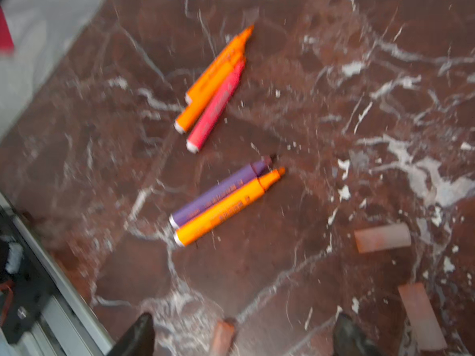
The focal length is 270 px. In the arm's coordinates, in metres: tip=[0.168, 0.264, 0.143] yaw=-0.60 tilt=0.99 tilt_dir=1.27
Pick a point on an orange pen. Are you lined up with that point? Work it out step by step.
Orange pen: pixel (251, 192)
Spot straight below the gripper: (308, 319)
Offset right in the image: about -0.039 m
Offset up in the image: about 0.099 m
Image right, in the arm's axes = (cos(yaw), sin(yaw)) = (cos(-0.60), sin(-0.60)) = (0.825, -0.565)
Image up, in the arm's axes = (-sin(yaw), cos(yaw)) = (0.565, 0.825)
Move = offset right * image right + offset up * image up = -0.039 * (0.825, -0.565) + 0.099 * (0.565, 0.825) = (0.024, 0.104) m
New position = tip + move = (0.168, 0.264) + (0.024, 0.104) = (0.192, 0.368) m
Distance to move = sqrt(0.024^2 + 0.104^2) = 0.107 m
Lined up (within 0.02 m)? 0.107 >= 0.02, so no
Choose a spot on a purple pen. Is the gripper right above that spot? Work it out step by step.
Purple pen: pixel (256, 168)
Spot straight below the gripper: (308, 319)
Offset right in the image: about -0.033 m
Offset up in the image: about 0.121 m
Image right, in the arm's axes = (cos(yaw), sin(yaw)) = (cos(-0.60), sin(-0.60)) = (0.825, -0.565)
Image up, in the arm's axes = (-sin(yaw), cos(yaw)) = (0.565, 0.825)
Move = offset right * image right + offset up * image up = -0.033 * (0.825, -0.565) + 0.121 * (0.565, 0.825) = (0.041, 0.118) m
New position = tip + move = (0.168, 0.264) + (0.041, 0.118) = (0.209, 0.382) m
Distance to move = sqrt(0.041^2 + 0.118^2) = 0.125 m
Lined up (within 0.02 m)? 0.125 >= 0.02, so no
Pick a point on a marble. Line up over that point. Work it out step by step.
Marble: pixel (434, 89)
Spot straight below the gripper: (308, 319)
Offset right in the image: about 0.128 m
Offset up in the image: about 0.167 m
Image right, in the arm's axes = (cos(yaw), sin(yaw)) = (cos(-0.60), sin(-0.60)) = (0.825, -0.565)
Image up, in the arm's axes = (-sin(yaw), cos(yaw)) = (0.565, 0.825)
Move = offset right * image right + offset up * image up = 0.128 * (0.825, -0.565) + 0.167 * (0.565, 0.825) = (0.200, 0.065) m
New position = tip + move = (0.168, 0.264) + (0.200, 0.065) = (0.368, 0.329) m
Distance to move = sqrt(0.200^2 + 0.065^2) = 0.210 m
Already lined up (within 0.02 m)? 0.210 >= 0.02, so no
